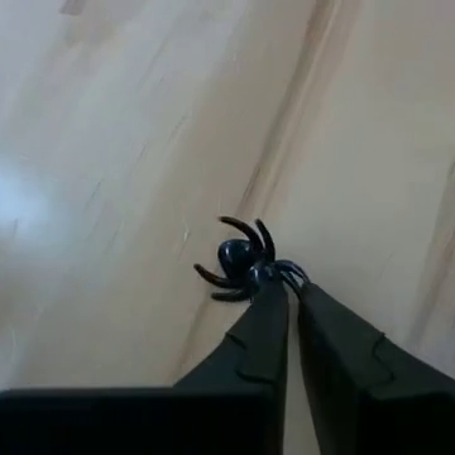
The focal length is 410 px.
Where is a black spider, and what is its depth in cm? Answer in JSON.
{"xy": [250, 267], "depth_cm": 11.7}
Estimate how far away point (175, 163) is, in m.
0.138
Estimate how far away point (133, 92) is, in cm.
15.4
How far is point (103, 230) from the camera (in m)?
0.134
